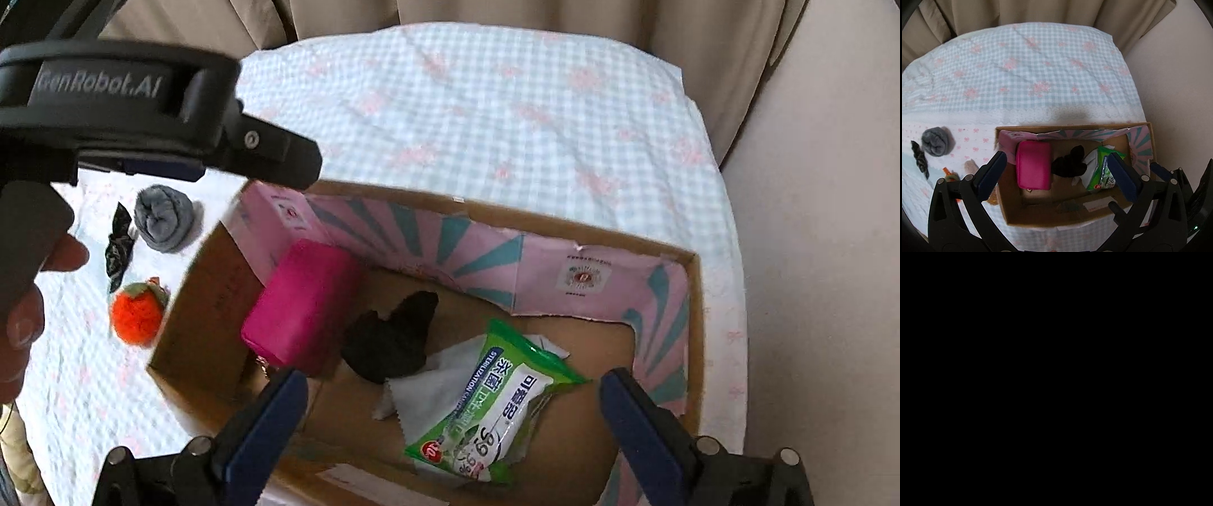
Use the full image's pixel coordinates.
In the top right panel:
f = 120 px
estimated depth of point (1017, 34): 31.7 centimeters.
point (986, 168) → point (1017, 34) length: 42.0 centimeters.
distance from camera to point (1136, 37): 40.4 centimeters.
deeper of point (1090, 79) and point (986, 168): Point (1090, 79).
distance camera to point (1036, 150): 21.4 centimeters.
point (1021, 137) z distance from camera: 20.8 centimeters.
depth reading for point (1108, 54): 36.1 centimeters.
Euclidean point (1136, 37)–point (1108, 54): 29.1 centimeters.
